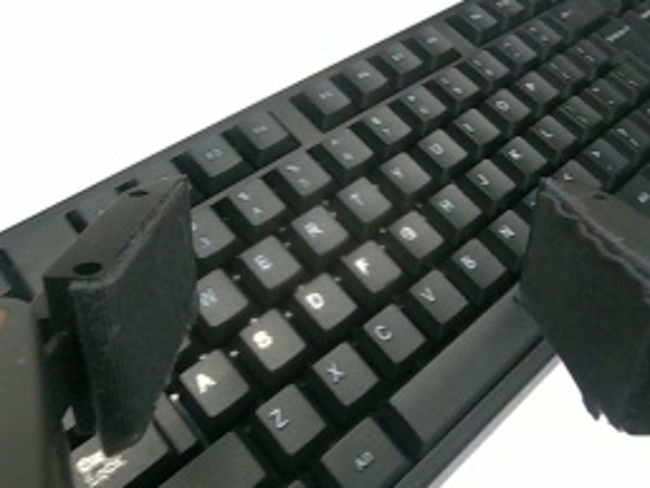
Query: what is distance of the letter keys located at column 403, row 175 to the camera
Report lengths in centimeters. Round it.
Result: 18 centimetres or so.
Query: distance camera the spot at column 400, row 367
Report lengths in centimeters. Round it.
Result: Roughly 15 centimetres from the viewpoint.
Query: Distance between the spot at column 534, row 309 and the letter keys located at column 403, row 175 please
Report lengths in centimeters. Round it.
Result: I get 8 centimetres.
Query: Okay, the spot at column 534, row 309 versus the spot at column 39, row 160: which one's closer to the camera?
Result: The spot at column 534, row 309 is the nearer one.
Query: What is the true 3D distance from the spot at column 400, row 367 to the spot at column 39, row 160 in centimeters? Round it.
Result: Straight line: 14 centimetres.
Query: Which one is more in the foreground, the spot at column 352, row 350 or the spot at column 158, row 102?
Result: The spot at column 352, row 350 is closest.
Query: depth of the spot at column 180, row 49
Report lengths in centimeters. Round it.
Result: The depth is 23 centimetres.
